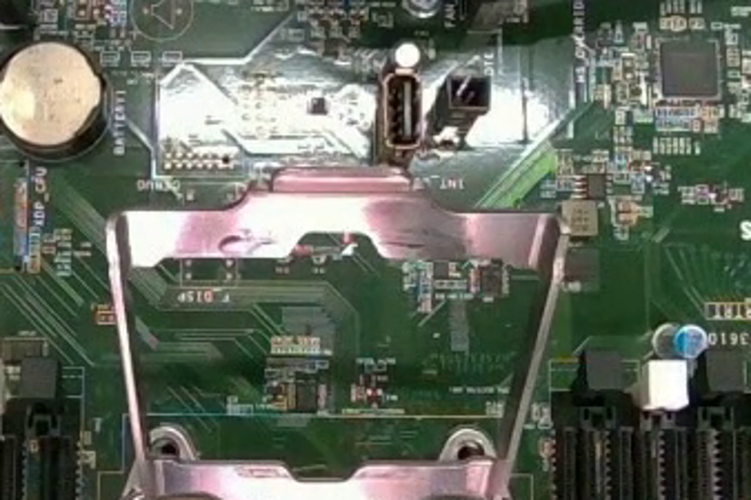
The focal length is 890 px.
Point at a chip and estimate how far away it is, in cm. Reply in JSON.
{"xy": [687, 61], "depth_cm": 16.9}
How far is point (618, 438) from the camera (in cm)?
15.9
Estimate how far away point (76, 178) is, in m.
0.168
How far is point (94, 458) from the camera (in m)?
0.162
